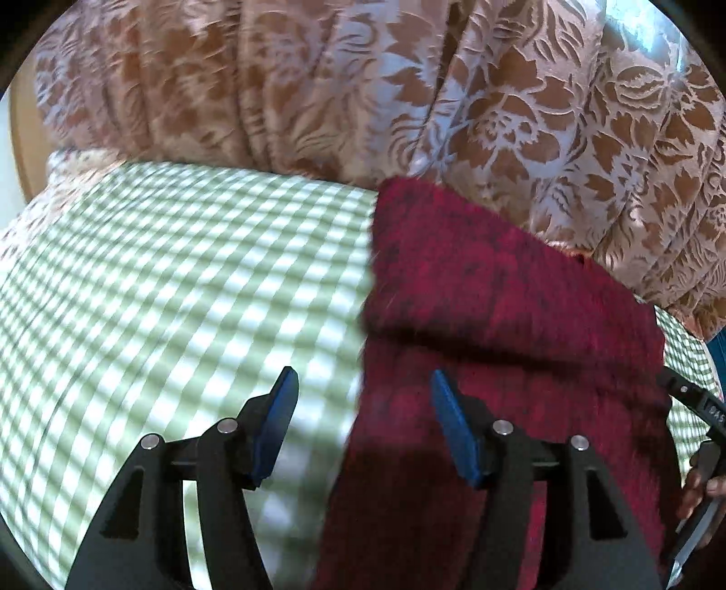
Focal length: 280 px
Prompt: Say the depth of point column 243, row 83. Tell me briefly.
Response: The distance from the camera to point column 243, row 83 is 24.1 cm.

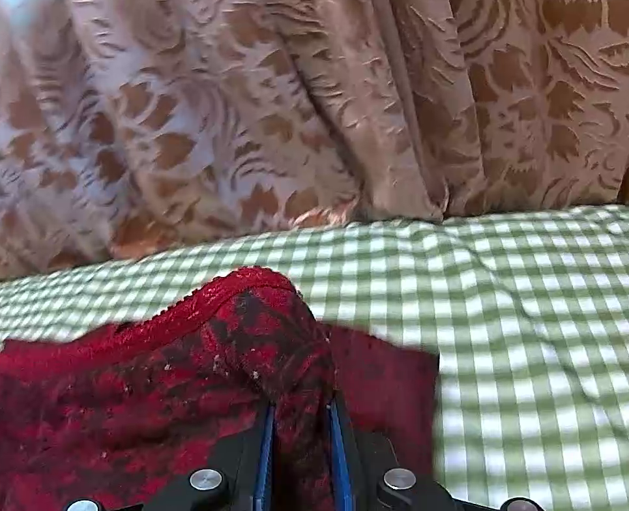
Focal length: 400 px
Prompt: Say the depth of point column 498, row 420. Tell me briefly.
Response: The distance from the camera to point column 498, row 420 is 24.0 cm.

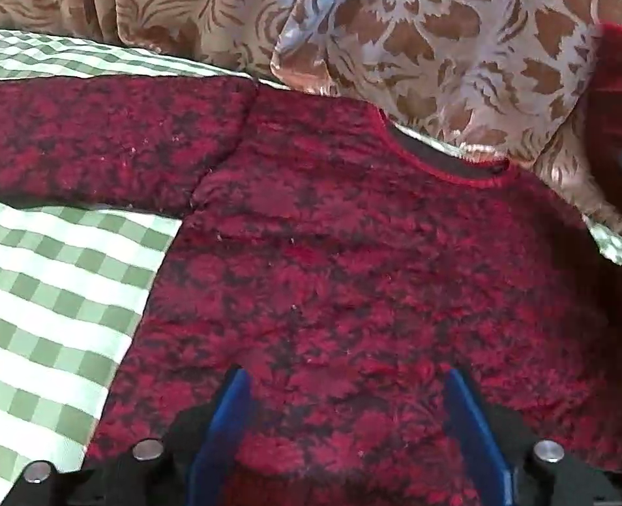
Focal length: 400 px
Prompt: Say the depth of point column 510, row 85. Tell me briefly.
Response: The distance from the camera to point column 510, row 85 is 40.6 cm.

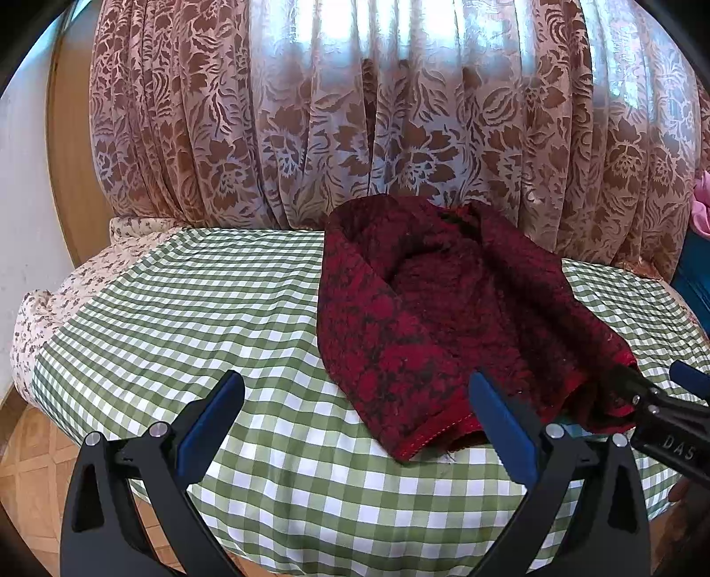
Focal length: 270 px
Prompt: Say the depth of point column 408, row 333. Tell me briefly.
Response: The distance from the camera to point column 408, row 333 is 17.7 cm.

